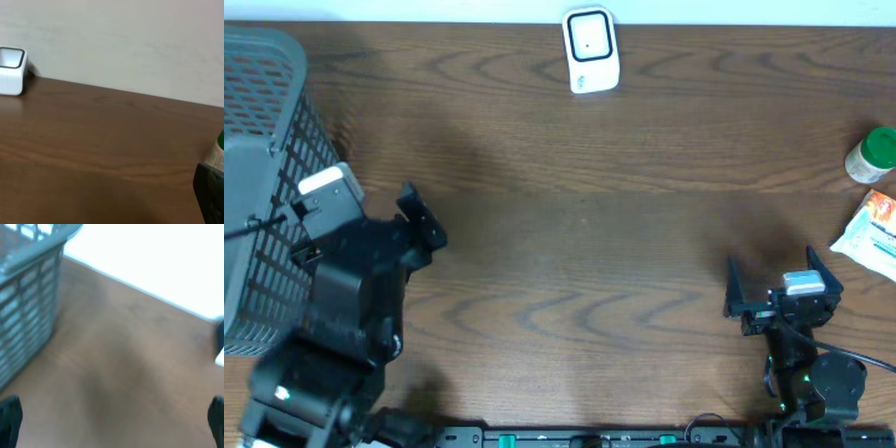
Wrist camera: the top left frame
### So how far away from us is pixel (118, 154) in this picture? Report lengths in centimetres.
Somewhere near 37.1 cm.

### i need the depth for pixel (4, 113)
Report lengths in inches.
Its depth is about 15.6 in.

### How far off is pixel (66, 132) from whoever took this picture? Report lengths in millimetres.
391 mm.

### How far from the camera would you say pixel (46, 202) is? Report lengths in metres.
0.257 m.

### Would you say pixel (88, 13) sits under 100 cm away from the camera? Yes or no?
yes

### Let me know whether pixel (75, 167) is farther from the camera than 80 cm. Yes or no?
no

